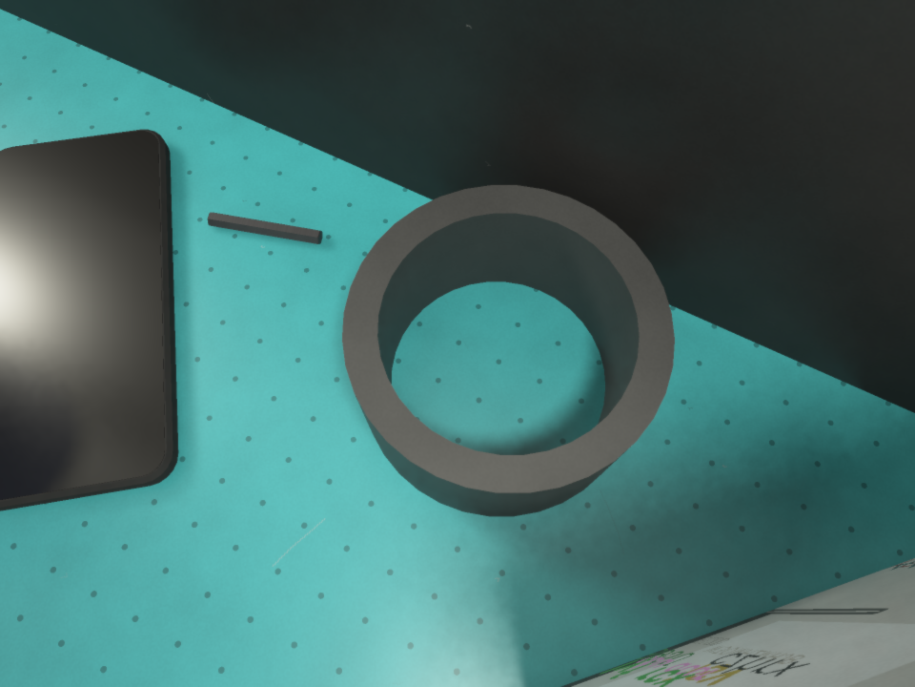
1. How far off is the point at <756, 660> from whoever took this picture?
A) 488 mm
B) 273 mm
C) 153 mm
C)
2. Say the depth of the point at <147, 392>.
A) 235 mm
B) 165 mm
A)
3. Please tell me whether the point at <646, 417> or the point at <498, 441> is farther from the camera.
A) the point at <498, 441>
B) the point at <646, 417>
A)
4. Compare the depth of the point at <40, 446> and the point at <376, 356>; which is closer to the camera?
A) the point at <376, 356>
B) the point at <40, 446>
A)
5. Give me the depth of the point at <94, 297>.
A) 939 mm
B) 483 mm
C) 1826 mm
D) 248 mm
D)
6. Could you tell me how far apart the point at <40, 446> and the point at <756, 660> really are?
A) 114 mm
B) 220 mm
B)
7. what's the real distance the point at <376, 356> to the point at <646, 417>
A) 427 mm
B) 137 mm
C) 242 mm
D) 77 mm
D)
